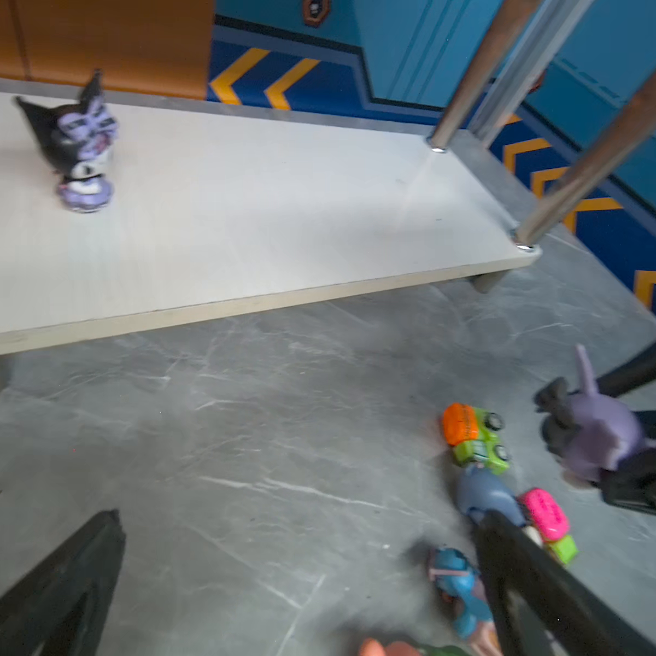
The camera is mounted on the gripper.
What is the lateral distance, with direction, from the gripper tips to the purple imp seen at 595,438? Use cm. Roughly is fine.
12 cm to the right

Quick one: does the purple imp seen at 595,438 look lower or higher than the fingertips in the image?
higher

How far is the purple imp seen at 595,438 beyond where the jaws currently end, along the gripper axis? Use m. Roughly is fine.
0.05 m

